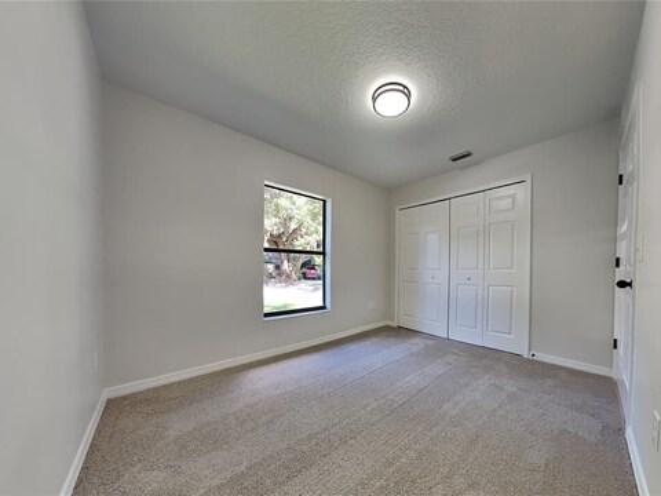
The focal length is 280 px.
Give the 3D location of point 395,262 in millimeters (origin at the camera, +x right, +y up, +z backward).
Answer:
(1088, -226, -4324)

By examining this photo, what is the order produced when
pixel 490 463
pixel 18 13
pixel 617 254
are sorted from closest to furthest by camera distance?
pixel 18 13 → pixel 490 463 → pixel 617 254

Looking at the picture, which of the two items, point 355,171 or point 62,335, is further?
point 355,171

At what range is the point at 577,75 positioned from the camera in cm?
172

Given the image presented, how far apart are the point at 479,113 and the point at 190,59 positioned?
2.22 m

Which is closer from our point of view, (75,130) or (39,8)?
(39,8)

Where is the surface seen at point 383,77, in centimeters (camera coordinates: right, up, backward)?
(40, 120, -195)

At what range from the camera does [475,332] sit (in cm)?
321

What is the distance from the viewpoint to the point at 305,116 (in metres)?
2.52

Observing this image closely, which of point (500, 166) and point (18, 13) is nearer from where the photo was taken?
point (18, 13)

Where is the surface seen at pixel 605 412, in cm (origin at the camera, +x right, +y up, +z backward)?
(188, -112, -168)

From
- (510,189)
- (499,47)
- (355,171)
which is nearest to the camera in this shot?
(499,47)

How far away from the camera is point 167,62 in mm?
2050

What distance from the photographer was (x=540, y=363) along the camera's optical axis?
2567 millimetres

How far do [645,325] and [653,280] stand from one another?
286 millimetres

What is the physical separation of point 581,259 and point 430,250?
174 centimetres

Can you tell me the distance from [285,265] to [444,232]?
2114mm

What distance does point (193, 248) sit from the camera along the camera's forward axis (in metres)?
2.68

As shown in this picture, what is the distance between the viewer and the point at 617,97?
6.26 feet

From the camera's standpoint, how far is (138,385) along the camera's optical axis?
2406mm

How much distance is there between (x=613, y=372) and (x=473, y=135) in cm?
247

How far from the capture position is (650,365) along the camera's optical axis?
1079 millimetres

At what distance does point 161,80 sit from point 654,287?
3215 millimetres
